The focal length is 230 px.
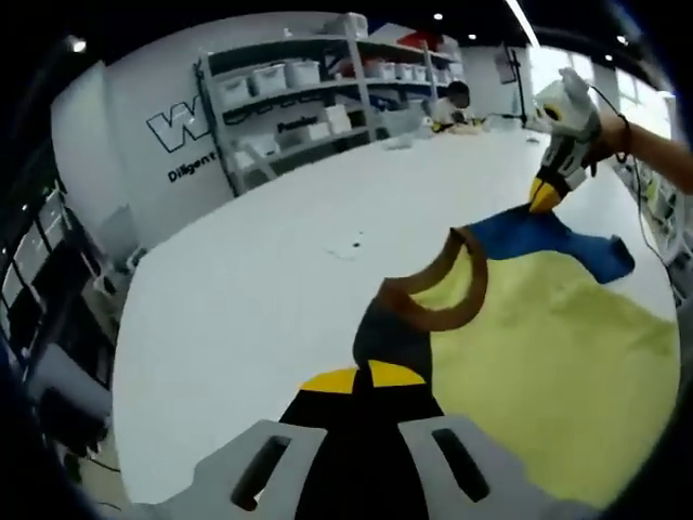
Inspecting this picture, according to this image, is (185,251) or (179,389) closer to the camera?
(179,389)

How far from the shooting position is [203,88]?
56.10 inches

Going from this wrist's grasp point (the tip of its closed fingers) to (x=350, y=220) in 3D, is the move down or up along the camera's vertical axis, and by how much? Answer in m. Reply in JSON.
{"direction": "up", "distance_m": 0.120}

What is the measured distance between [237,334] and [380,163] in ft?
2.122

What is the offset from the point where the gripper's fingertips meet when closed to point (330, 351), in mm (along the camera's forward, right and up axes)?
(84, -17, -38)

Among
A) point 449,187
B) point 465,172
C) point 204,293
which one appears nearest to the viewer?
point 204,293

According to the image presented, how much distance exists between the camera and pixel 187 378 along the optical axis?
0.638ft

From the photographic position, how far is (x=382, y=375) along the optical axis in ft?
0.323

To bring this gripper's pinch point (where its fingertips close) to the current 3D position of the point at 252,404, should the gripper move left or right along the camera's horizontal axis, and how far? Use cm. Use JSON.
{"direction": "left", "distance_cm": 8.9}

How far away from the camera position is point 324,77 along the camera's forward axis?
2.224 meters

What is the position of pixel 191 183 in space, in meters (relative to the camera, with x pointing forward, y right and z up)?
(1.782, -1.581, 0.747)

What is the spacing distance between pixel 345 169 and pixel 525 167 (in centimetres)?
58.0

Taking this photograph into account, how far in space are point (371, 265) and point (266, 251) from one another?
0.192 metres

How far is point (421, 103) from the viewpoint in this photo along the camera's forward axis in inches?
102.92

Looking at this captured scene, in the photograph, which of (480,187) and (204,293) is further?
(480,187)

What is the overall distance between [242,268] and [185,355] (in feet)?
0.581

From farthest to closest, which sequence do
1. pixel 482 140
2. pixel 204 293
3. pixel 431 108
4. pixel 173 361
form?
pixel 431 108 > pixel 482 140 > pixel 204 293 > pixel 173 361

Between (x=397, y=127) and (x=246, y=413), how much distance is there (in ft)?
4.400

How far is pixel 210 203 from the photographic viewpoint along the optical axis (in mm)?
1980

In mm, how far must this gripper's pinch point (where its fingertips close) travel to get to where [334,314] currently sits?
122

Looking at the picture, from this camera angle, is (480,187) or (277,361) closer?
(277,361)

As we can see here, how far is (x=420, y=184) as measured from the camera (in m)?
0.488

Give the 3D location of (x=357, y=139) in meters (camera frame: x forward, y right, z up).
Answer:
(2.615, 0.083, 1.505)

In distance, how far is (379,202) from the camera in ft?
1.467

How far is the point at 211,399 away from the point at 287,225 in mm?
346

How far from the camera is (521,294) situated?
0.566ft

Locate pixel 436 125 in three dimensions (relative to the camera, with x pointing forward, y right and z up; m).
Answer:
(0.999, 0.449, 0.703)
